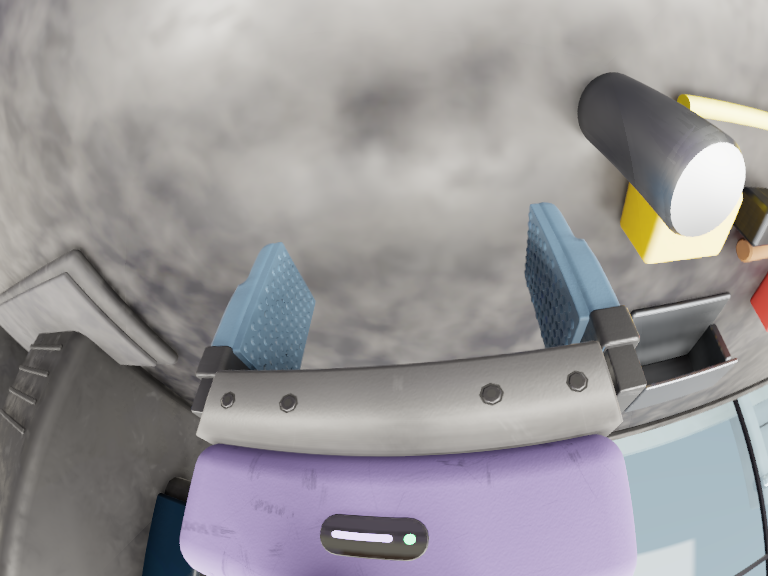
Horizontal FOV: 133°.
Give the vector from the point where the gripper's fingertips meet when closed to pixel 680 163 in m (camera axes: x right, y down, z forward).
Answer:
(0.083, -0.027, -0.062)

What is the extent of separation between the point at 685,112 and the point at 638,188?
0.122 ft

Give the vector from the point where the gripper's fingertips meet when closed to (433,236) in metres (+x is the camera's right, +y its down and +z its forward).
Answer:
(0.020, -0.019, 0.064)

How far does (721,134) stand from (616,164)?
54mm

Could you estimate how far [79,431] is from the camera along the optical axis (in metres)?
0.24

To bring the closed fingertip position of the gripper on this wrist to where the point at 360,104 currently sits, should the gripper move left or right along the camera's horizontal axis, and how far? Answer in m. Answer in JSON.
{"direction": "left", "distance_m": 0.021}

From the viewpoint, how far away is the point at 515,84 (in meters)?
0.12

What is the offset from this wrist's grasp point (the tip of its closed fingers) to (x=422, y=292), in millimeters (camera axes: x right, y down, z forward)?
(17, 15, 101)

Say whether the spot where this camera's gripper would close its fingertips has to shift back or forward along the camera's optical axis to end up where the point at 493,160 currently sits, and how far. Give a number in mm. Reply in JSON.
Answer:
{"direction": "forward", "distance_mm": 24}

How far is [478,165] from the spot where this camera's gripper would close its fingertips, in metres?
0.07

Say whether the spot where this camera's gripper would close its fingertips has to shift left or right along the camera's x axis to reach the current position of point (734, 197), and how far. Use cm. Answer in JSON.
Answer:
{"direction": "right", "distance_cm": 11.9}

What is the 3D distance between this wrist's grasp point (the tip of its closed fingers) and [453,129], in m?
0.07

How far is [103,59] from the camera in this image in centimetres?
10.4

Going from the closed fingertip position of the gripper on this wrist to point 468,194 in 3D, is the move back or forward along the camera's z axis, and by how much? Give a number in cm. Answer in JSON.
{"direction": "forward", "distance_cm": 4.1}

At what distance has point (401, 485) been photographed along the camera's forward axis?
1.99 inches

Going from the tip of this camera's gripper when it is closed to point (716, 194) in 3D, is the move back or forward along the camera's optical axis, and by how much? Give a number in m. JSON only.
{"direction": "back", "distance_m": 0.061}

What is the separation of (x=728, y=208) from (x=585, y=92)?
85mm

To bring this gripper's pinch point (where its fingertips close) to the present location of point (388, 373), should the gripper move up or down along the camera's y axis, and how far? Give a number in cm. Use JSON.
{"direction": "down", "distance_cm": 3.0}

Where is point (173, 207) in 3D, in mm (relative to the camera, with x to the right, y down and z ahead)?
(-140, -54, 184)

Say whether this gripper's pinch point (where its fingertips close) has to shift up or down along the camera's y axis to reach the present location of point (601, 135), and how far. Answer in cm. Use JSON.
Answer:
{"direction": "up", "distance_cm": 5.5}
